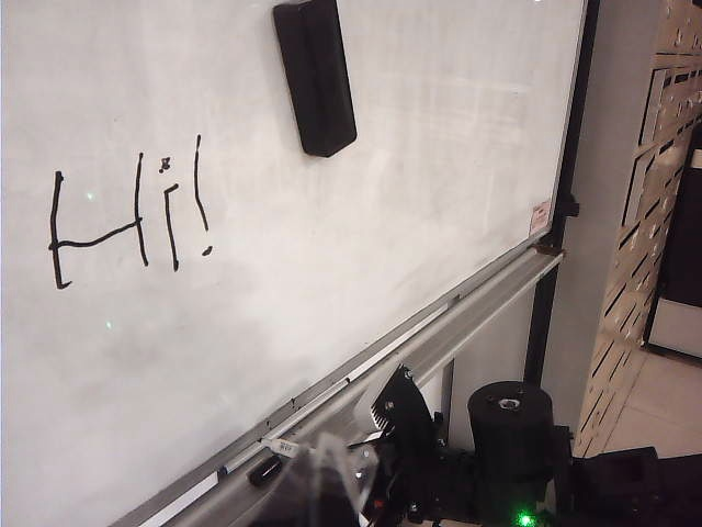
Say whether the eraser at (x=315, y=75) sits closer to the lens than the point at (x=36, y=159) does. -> No
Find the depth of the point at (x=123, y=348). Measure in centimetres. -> Its depth is about 36.2cm.
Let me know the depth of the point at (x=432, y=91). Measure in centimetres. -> The depth is 60.8cm.
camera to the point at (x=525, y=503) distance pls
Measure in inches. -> It's about 14.2in away.
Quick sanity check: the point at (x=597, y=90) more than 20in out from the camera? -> Yes
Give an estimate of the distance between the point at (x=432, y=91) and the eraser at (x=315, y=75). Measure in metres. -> I'd say 0.243m.
